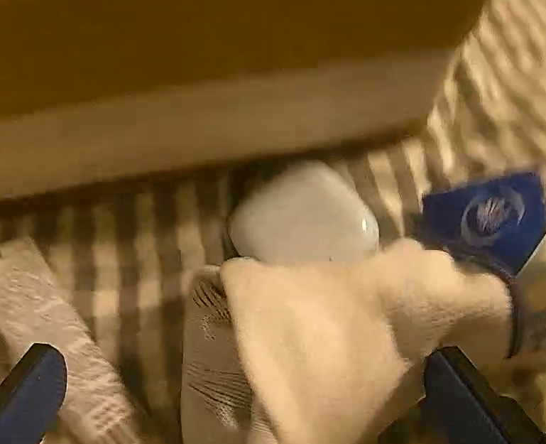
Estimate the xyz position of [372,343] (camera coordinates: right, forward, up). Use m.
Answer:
(0.025, 0.103, -0.030)

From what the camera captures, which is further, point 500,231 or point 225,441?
point 500,231

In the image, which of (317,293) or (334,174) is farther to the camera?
(334,174)

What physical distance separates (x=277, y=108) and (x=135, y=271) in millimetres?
81

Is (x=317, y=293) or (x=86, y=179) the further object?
(x=86, y=179)

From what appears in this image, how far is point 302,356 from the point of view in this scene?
0.322 feet

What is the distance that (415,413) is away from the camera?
0.136m

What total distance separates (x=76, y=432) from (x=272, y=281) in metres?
0.081

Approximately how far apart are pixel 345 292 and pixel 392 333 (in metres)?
0.016

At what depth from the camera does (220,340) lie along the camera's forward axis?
4.01 inches

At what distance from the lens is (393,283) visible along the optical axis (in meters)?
0.106

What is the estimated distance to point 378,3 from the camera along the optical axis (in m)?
0.105

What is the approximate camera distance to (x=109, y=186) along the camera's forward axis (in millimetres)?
160

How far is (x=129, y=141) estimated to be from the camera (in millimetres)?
135

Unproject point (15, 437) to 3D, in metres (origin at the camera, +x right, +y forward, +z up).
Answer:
(-0.053, 0.072, -0.045)

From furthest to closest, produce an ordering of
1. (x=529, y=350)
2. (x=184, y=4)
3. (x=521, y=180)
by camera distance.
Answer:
1. (x=521, y=180)
2. (x=529, y=350)
3. (x=184, y=4)

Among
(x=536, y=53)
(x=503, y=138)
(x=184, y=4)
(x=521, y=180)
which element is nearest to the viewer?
(x=184, y=4)

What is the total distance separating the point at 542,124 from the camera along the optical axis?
0.190 m

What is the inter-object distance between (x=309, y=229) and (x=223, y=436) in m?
0.079

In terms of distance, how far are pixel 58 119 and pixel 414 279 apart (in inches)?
4.31

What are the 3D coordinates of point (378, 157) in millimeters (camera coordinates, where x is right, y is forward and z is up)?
(44, 176, 27)

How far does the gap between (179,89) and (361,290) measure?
7.4cm

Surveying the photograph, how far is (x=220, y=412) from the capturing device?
0.321 ft
